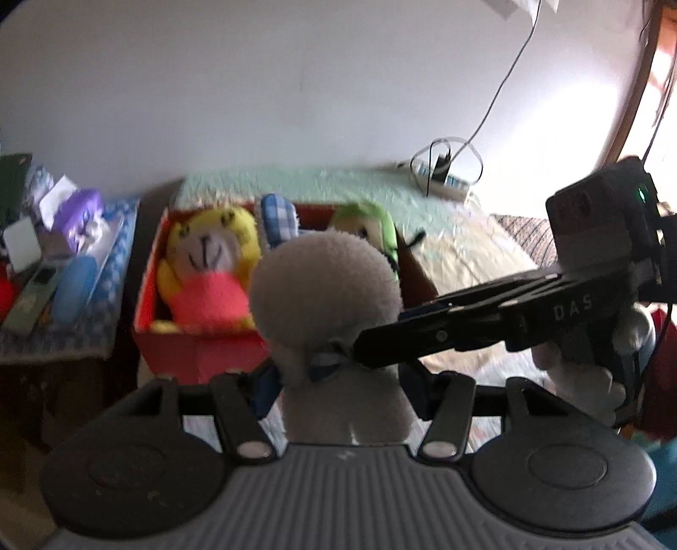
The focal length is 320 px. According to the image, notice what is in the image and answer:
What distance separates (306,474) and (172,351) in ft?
0.810

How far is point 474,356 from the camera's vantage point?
0.422 m

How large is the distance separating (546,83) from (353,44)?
0.676m

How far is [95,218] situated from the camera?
18.32 inches

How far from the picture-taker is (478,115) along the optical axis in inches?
30.72

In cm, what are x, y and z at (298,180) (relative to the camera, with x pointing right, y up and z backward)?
(-12.1, 24.0, -71.9)

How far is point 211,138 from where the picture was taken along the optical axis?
0.624 meters

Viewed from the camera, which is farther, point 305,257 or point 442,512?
point 305,257

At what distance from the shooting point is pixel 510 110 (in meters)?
0.789

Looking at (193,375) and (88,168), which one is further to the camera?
(88,168)

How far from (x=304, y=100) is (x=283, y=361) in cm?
68.2

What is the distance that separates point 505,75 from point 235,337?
96.5 centimetres

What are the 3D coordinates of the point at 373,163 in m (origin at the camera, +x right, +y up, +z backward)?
(0.066, 0.317, -0.808)

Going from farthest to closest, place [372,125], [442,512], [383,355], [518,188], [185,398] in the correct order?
[518,188], [372,125], [383,355], [185,398], [442,512]

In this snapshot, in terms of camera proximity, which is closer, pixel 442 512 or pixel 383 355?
pixel 442 512

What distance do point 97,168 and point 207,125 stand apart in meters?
0.306

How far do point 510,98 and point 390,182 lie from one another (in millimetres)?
497

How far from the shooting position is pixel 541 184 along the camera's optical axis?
1.053 meters

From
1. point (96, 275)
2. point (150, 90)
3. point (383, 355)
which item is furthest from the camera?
point (150, 90)

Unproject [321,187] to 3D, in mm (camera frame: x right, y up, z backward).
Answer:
(-64, 220, -713)

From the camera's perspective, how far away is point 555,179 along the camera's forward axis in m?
1.051

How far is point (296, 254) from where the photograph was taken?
126mm

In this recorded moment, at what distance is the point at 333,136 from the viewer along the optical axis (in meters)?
0.721
